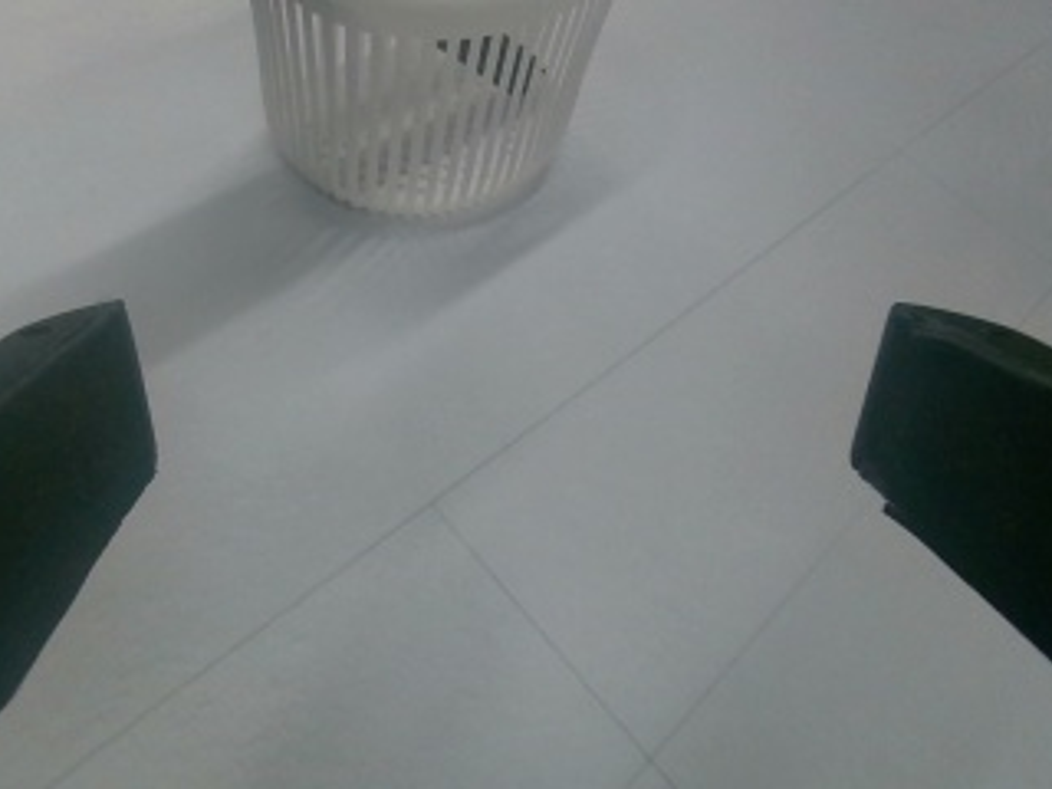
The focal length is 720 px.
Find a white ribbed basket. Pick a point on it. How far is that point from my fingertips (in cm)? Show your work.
Where the fingertips would meet: pixel (488, 363), depth ≈ 10.8 cm
White ribbed basket: pixel (419, 90), depth ≈ 21.8 cm
Ahead = object depth − fingertip depth = 21.8 − 10.8 = 11.0 cm
Right of the fingertips ≈ -1.6 cm
Down from the fingertips ≈ -8.9 cm
Straight-line distance = √(ahead² + right² + down²) = √(11.0² + (-1.6)² + (-8.9)²) = 14.2 cm
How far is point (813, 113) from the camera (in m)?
0.357
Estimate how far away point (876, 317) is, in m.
0.291
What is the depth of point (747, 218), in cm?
30.9
